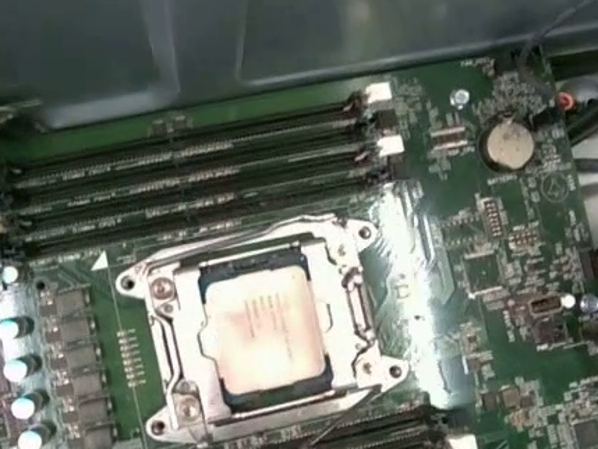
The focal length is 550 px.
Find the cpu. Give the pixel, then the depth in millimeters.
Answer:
(261, 331), 206 millimeters

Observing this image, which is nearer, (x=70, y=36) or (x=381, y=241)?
(x=70, y=36)

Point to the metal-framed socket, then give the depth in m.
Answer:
(183,367), 0.202 m

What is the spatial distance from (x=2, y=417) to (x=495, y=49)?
0.807ft

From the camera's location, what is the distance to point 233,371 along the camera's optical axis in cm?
20.3

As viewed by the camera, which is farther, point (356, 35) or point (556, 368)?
point (556, 368)

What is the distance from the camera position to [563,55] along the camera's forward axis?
26.7cm

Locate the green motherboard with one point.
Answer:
(488, 286)

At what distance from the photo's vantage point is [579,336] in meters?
0.235

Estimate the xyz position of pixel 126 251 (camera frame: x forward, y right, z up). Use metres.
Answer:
(0.210, -0.067, -0.010)

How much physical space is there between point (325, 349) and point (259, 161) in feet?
0.256

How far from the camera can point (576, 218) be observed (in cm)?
24.2

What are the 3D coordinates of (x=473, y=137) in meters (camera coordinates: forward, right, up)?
(0.239, 0.072, 0.036)

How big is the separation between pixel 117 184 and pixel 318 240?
80 mm

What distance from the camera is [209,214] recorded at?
21.3 cm

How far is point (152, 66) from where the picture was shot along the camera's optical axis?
186 millimetres

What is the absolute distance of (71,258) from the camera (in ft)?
0.676

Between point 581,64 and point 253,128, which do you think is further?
point 581,64

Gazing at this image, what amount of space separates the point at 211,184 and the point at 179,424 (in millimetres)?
92

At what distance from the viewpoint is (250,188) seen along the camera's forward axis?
219mm
